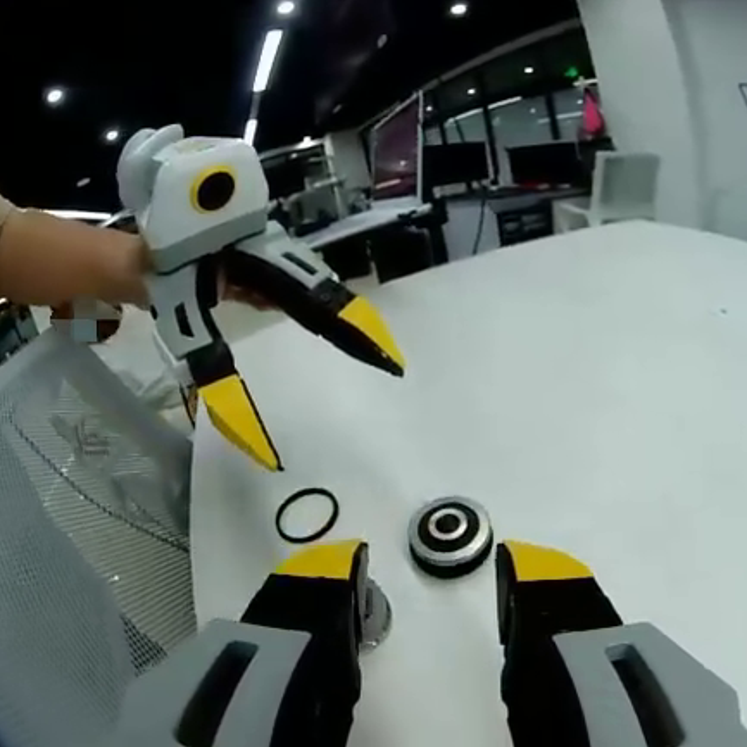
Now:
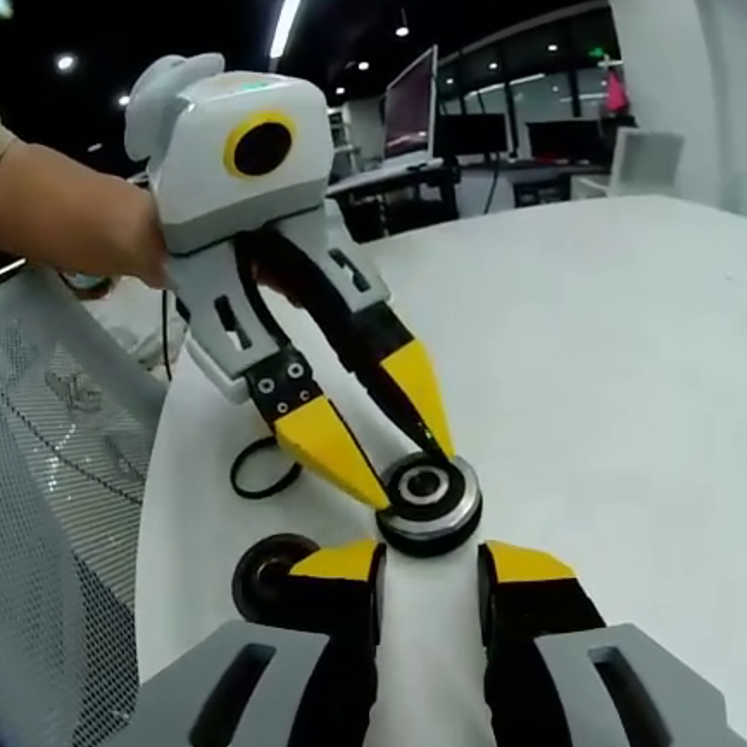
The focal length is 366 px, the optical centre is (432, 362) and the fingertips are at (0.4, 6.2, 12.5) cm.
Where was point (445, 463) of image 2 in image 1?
[464, 506]
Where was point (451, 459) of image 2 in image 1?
[468, 504]
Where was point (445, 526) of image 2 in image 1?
[465, 555]
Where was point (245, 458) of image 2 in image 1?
[289, 504]
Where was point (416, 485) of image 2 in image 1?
[441, 525]
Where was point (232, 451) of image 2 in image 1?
[269, 495]
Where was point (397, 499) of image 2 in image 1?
[426, 535]
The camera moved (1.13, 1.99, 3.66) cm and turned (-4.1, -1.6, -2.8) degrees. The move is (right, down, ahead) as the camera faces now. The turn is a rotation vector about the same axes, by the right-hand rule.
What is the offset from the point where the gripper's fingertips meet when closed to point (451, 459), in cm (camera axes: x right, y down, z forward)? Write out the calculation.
Same point in image 1: (468, 504)
Lens distortion: too large to triangulate
Depth by eye ≈ 14.2 cm
Right of the camera = (x − centre x) × depth ÷ focal length = (451 − 432) × 14.2 ÷ 366 = 0.7 cm
Down from the camera = (y − centre y) × depth ÷ focal length = (459 − 362) × 14.2 ÷ 366 = 3.8 cm
From the fingertips = (right, down, depth) − fingertips = (0.7, 3.8, 14.2) − (0.4, 6.2, 12.5) = (0.3, -2.4, 1.7) cm
Is that point where the fingertips would close? no
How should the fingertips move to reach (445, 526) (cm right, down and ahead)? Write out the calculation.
Same point in image 1: (465, 555)
Lens distortion: too large to triangulate
Depth by eye ≈ 12.0 cm
Right of the camera ≈ 0.5 cm
Down from the camera ≈ 5.8 cm
From the fingertips = (right, down, depth) − fingertips = (0.5, 5.8, 12.0) − (0.4, 6.2, 12.5) = (0.1, -0.4, -0.5) cm
Is that point where the fingertips would close? yes
